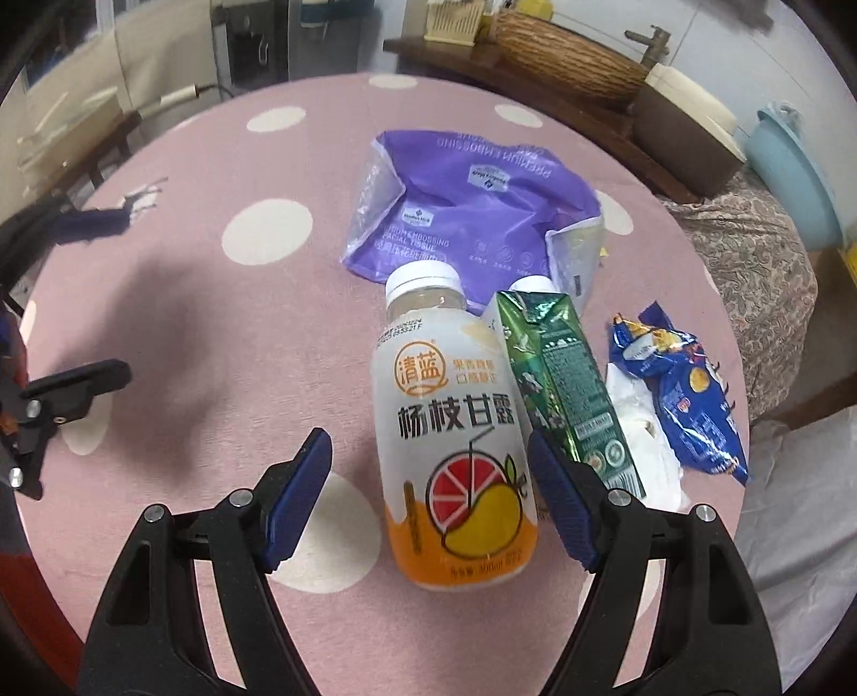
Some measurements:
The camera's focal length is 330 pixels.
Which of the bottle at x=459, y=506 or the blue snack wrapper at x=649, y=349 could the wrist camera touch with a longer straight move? the blue snack wrapper
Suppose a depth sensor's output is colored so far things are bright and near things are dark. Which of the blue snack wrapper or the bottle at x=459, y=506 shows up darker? the bottle
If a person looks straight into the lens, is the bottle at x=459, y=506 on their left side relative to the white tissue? no
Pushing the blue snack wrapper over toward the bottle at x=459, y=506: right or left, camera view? left
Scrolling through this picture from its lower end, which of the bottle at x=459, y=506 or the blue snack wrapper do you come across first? the bottle
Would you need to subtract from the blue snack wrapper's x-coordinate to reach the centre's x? yes
